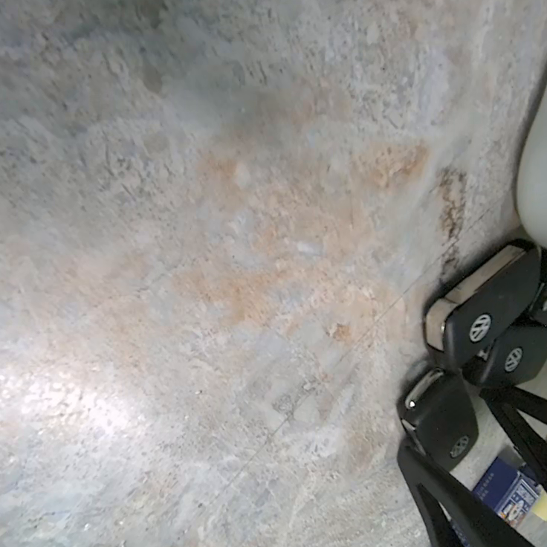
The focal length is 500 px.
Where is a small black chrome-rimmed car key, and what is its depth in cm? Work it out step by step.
Position in the image: (436, 408)
Edges: (415, 445), (468, 392)
Size in the image = √((468 - 415)² + (445 - 392)²) = 75 px
Actual size ≈ 3.5 cm
Distance = focal length · actual size / size in the image = 500 · 3.5 / 75 = 23.3 cm
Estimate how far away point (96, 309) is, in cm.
13.2
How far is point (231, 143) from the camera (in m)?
0.134
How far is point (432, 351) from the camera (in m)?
0.219
